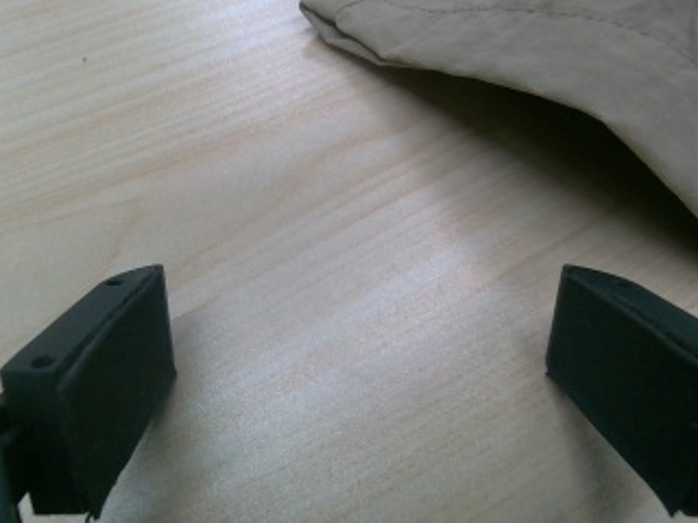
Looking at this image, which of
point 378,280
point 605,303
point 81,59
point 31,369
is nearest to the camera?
point 31,369

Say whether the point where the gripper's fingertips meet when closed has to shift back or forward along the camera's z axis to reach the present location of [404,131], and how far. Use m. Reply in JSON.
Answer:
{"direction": "forward", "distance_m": 0.029}

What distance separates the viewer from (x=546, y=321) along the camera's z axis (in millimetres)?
116

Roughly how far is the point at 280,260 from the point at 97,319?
5.7 cm

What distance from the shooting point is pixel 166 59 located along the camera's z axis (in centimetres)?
15.3

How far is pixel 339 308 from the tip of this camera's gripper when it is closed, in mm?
5

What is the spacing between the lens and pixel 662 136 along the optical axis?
0.122 meters

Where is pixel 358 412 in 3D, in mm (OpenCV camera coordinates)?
(2, 33, 103)

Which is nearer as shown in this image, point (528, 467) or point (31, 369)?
point (31, 369)

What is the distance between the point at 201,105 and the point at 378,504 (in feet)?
0.394

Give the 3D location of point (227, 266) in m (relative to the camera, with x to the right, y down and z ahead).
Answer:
(-0.031, 0.001, 0.118)

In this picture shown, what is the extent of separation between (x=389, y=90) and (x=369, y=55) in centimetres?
1.4

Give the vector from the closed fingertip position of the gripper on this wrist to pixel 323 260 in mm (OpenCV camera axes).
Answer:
(-7, -8, 6)

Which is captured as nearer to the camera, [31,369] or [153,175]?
[31,369]

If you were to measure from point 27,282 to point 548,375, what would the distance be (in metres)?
0.126

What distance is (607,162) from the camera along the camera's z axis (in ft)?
0.466

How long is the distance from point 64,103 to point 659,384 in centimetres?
16.5

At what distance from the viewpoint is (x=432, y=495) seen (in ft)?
0.315

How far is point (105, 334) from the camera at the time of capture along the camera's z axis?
0.215 feet

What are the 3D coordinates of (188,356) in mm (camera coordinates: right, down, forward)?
(-37, 22, 106)

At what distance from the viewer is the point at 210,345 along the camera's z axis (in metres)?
0.107

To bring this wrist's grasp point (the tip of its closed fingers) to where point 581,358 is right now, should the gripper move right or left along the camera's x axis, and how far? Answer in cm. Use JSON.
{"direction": "right", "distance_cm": 4.0}

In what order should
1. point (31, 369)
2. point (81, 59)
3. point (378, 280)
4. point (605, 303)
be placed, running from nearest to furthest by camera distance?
1. point (31, 369)
2. point (605, 303)
3. point (378, 280)
4. point (81, 59)

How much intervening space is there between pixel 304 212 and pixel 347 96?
0.046 metres

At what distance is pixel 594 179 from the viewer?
0.454 feet

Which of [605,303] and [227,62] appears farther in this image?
[227,62]

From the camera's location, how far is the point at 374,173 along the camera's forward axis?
5.31 inches
